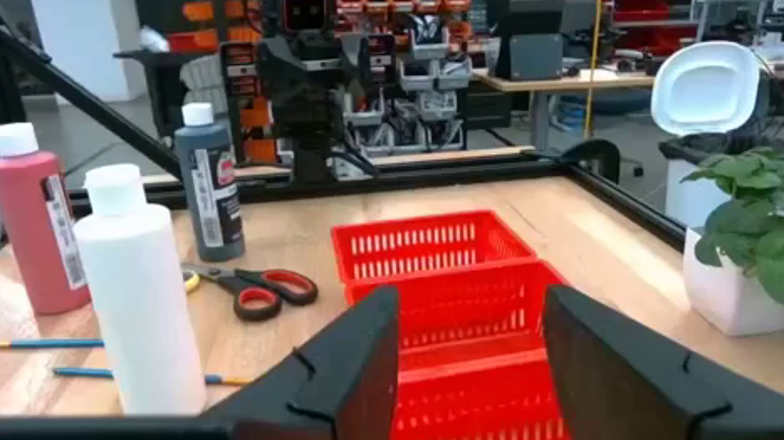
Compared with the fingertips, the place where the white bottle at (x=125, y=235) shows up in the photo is higher.
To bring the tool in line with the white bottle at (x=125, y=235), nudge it left.
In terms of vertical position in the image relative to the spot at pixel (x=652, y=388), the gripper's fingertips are further up.
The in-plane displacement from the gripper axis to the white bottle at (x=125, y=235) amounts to 16.8cm left and 5.7cm down.
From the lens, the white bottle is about 28.8cm away.
